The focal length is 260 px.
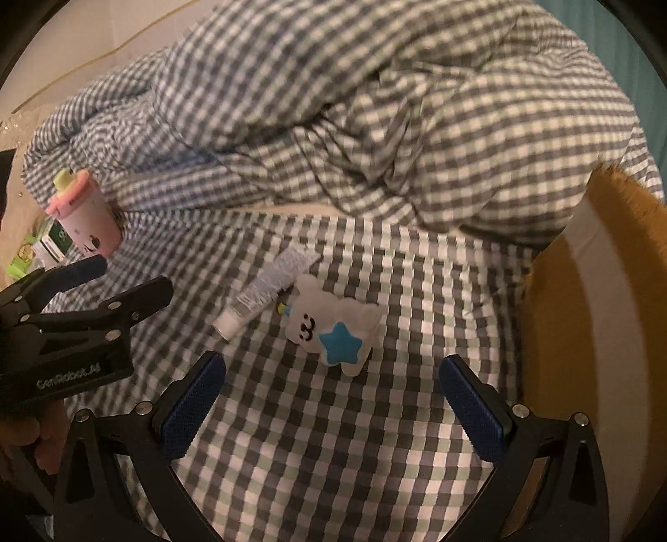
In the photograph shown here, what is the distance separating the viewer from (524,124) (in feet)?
0.453

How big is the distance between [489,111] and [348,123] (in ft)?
0.425

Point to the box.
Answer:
(591,333)

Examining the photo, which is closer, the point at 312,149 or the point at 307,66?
the point at 307,66

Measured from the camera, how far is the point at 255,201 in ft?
1.000

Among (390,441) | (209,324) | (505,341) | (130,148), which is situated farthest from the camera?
(130,148)

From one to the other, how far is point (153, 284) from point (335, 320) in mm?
109

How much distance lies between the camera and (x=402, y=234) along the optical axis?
0.804 feet

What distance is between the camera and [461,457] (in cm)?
12.3

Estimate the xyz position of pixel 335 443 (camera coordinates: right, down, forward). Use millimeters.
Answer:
(2, 105, 141)

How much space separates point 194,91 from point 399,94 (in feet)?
0.667

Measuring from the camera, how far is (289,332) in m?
0.180

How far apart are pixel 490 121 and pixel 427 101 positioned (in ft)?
0.181

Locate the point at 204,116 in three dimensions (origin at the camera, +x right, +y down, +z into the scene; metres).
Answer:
(-0.136, -0.171, 0.205)

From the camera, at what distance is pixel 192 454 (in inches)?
5.27

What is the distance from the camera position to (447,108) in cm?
16.0

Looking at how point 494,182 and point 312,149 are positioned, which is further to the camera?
point 312,149

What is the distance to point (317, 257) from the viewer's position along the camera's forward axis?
238 millimetres
